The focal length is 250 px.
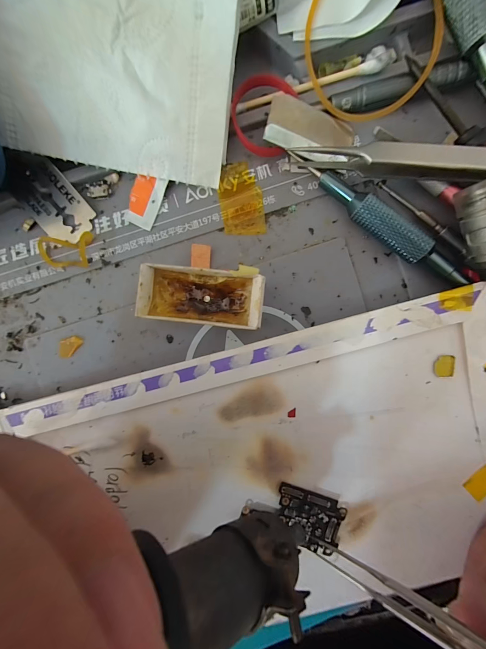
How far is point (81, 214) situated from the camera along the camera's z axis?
110mm

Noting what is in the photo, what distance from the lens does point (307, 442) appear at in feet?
0.348

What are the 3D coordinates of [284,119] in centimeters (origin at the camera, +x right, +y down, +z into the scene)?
(1.7, -8.2, 10.1)

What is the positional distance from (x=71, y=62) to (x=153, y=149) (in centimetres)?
3.7

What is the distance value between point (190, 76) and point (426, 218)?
0.358ft

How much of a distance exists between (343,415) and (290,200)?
96 mm

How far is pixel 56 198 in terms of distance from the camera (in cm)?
10.8

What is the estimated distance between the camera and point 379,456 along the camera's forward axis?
10.6 cm

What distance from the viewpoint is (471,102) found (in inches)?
4.29

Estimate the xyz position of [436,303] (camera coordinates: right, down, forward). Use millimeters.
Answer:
(76, -8, 99)

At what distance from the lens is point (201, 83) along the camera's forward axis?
93 mm

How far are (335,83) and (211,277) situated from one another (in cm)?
9.8

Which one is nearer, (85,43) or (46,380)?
(85,43)

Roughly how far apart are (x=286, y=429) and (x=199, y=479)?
4.3 centimetres

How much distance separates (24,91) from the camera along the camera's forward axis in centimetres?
9.3

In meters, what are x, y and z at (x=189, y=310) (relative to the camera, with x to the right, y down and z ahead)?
(-0.022, -0.006, 0.103)

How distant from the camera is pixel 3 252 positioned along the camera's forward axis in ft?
0.367

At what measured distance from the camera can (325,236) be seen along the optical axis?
0.113 m
